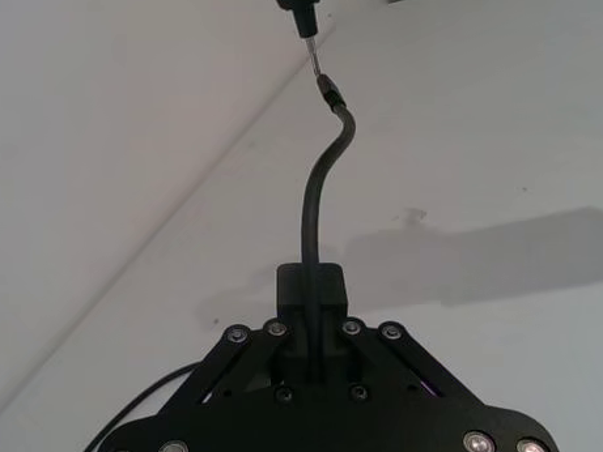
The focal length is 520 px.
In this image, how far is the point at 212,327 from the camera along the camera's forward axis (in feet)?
1.37

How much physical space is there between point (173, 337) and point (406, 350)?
327mm

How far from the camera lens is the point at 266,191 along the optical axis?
1.773 ft

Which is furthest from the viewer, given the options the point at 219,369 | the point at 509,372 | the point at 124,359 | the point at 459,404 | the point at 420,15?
the point at 420,15

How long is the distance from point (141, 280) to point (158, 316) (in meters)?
0.07

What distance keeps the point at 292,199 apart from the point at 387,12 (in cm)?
41.4

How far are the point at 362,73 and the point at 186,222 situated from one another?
28.6 cm

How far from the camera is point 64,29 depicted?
49.4cm

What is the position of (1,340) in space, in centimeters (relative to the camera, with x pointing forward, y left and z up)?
(47.0, 27.9, -10.7)

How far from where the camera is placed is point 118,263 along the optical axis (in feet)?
1.84

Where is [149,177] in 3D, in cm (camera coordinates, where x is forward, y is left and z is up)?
(58.2, 17.1, 5.5)

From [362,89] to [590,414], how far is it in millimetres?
453

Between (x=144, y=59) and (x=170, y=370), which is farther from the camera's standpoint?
(x=144, y=59)

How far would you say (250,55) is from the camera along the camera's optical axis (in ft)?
2.27

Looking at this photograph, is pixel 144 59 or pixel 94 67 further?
pixel 144 59

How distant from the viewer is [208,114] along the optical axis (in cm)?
64.3

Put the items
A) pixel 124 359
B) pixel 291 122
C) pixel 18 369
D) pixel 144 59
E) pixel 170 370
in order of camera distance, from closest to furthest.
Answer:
pixel 170 370, pixel 124 359, pixel 18 369, pixel 144 59, pixel 291 122

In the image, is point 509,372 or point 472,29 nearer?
point 509,372

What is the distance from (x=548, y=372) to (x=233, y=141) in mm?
500

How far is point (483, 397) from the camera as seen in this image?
0.908 feet

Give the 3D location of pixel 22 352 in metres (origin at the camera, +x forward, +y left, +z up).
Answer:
(0.485, 0.268, -0.121)

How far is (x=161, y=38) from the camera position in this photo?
58.1cm

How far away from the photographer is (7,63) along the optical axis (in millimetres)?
456
